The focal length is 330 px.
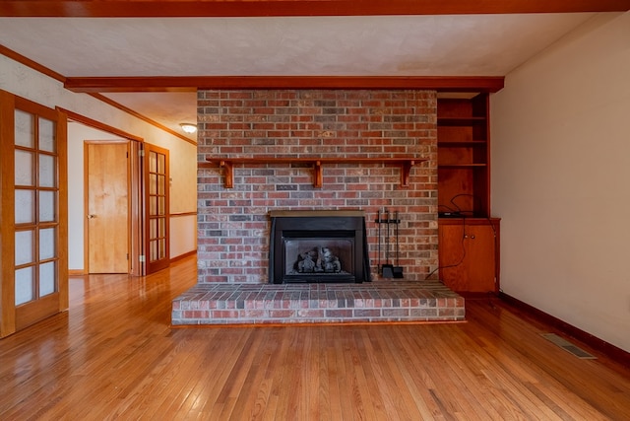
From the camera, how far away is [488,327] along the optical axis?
2615mm

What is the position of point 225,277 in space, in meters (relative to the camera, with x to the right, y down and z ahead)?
(-0.88, 0.66, 3.28)

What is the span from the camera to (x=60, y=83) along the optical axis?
3119 millimetres

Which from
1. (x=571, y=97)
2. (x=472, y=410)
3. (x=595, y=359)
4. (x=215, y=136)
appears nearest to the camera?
(x=472, y=410)

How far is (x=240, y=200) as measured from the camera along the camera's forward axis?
3295mm

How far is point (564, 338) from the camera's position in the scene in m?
2.40

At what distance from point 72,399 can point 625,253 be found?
3233 millimetres

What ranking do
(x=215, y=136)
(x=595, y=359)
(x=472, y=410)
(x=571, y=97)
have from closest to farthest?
1. (x=472, y=410)
2. (x=595, y=359)
3. (x=571, y=97)
4. (x=215, y=136)

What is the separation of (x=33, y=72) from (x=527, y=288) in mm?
4678

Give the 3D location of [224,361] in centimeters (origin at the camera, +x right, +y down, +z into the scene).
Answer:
(-57, 95, 209)

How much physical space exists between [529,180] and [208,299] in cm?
295

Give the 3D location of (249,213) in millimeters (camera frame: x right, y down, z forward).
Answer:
(-646, 29, 3293)

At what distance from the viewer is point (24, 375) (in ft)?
6.37

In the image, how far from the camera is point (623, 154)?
2057 mm

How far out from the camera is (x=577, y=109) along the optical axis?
2.40 meters

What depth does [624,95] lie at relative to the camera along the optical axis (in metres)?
2.05

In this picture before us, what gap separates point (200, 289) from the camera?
9.97 feet

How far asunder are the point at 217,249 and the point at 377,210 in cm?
163

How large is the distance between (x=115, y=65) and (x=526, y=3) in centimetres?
307

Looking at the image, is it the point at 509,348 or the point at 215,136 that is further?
the point at 215,136

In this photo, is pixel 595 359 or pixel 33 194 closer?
pixel 595 359

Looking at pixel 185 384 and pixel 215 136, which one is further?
pixel 215 136

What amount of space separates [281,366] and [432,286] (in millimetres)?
1683
